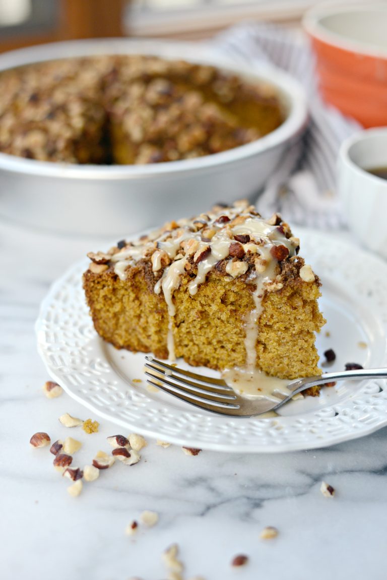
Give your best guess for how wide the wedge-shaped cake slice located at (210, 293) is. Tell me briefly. About 74 mm.
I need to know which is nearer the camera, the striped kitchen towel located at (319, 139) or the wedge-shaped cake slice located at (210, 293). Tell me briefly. It's the wedge-shaped cake slice.
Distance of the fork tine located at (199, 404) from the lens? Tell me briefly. Roughly 377 mm.
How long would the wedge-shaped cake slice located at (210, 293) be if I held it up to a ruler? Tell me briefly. I'd say 109 mm.
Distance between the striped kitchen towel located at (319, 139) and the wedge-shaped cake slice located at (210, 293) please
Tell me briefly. About 224 mm.
